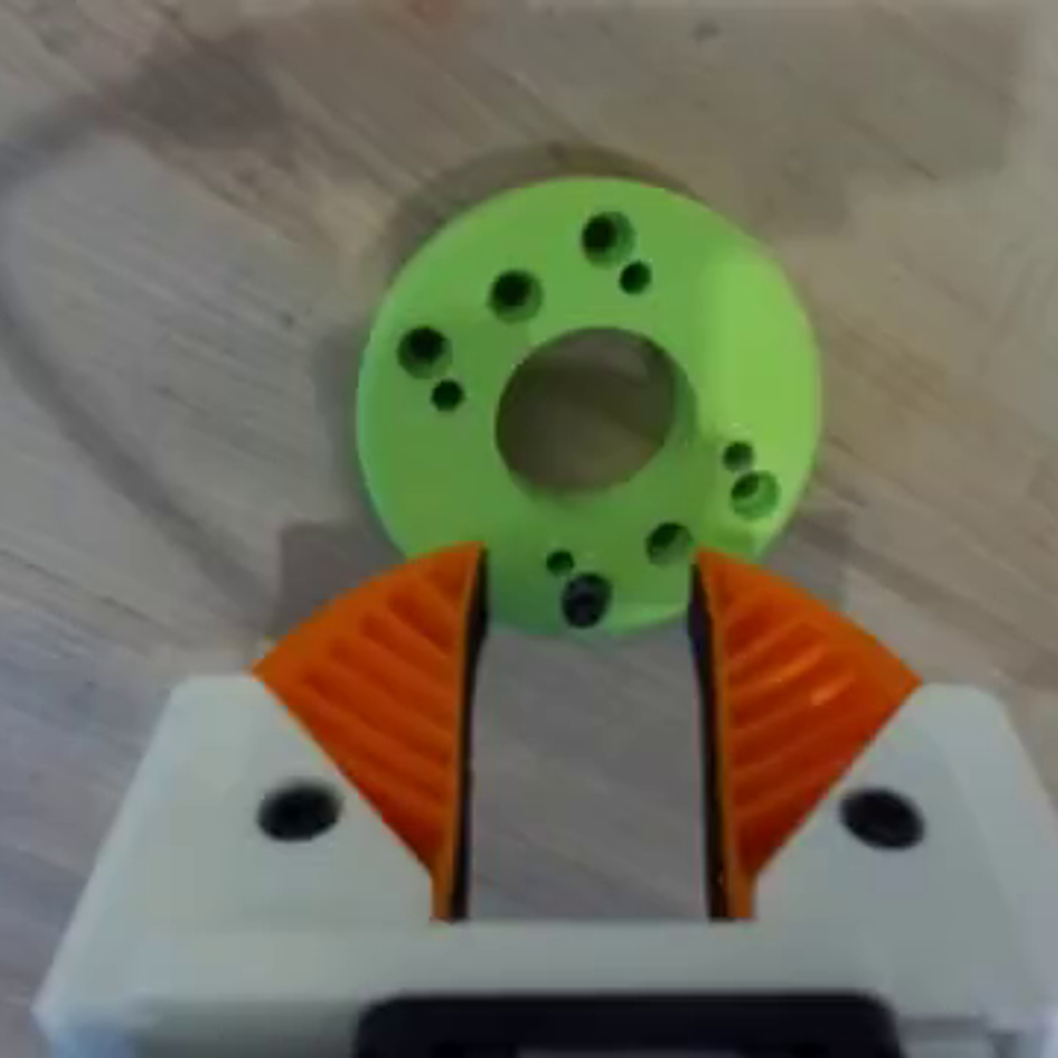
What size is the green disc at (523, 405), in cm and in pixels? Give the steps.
True size ≈ 8.6 cm
Edge pixels: (360, 405), (818, 405)
Size in pixels = 818 − 360 = 458 px
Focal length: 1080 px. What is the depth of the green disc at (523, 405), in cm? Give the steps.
Depth = focal length × true size / size in pixels = 1080 × 8.6 / 458 = 20.3 cm
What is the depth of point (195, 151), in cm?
19.3
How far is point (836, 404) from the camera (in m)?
0.23
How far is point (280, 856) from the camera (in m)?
0.11
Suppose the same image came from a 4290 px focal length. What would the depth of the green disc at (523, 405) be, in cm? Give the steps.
Depth = focal length × true size / size in pixels = 4290 × 8.6 / 458 = 80.6 cm
